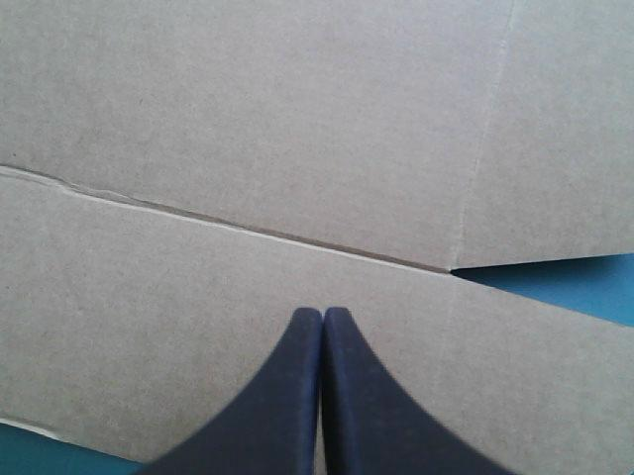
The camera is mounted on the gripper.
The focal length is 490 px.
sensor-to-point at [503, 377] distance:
8 inches.
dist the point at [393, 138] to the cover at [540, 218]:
3 inches.
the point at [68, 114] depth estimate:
9 inches.
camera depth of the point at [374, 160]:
9 inches.
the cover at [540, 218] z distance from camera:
9 inches.
